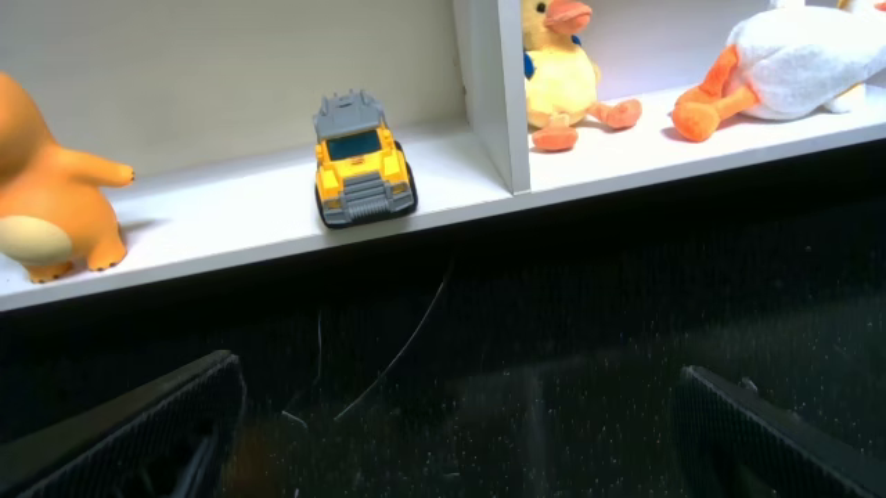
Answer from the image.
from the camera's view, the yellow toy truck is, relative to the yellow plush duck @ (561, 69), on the left.
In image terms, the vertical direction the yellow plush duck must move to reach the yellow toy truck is down.
